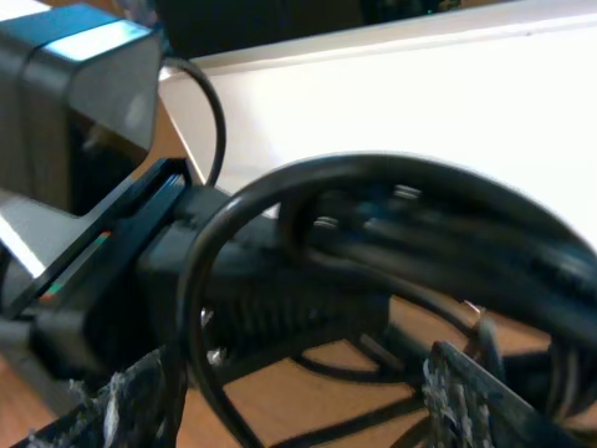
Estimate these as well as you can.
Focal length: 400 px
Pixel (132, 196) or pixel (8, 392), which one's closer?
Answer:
pixel (132, 196)
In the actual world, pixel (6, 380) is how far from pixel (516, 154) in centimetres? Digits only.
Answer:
98.3
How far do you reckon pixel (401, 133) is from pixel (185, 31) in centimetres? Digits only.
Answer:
62.6
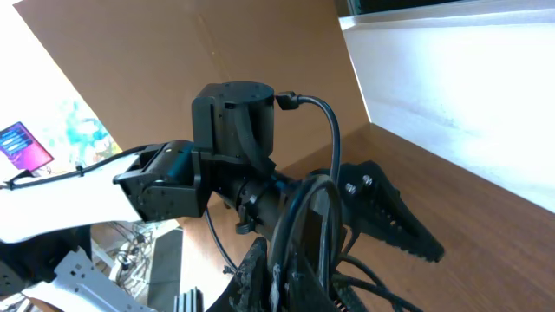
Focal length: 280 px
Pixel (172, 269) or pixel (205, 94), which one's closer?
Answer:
pixel (205, 94)
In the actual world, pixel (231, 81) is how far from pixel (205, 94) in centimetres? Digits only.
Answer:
69.4
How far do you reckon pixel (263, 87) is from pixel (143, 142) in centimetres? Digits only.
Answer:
76.7
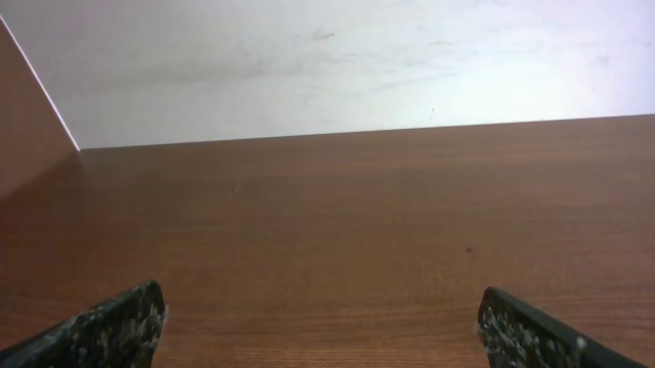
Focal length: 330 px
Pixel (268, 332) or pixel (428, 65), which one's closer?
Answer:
pixel (268, 332)
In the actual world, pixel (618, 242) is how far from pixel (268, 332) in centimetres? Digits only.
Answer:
34.7
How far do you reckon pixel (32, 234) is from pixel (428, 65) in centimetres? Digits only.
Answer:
62.5
